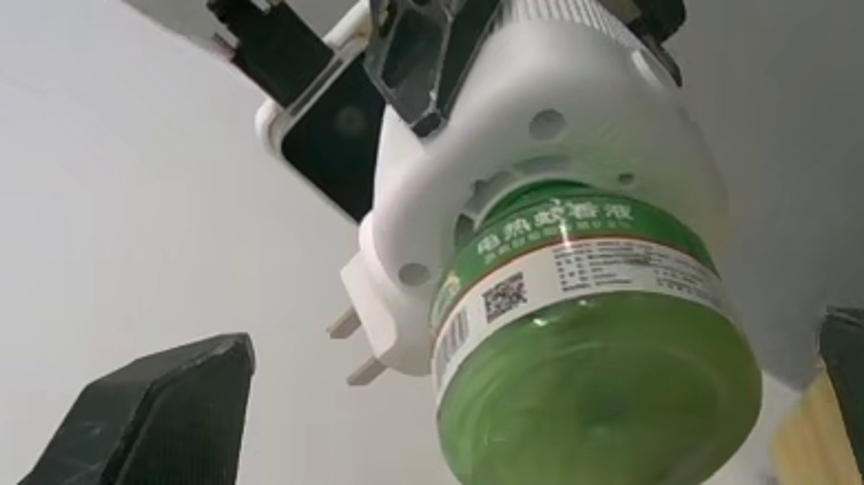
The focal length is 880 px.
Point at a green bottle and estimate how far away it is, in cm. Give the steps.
Pixel: (597, 375)
Opposite edges: (434, 358), (748, 345)
Size in pixels = √((748 − 434)² + (358 − 345)²) = 314 px
Actual size ≈ 4.1 cm
Distance = focal length × actual size / size in pixels = 880 × 4.1 / 314 = 11.5 cm
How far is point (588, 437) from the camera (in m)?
0.11
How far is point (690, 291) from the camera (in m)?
0.11
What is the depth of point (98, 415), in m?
0.08
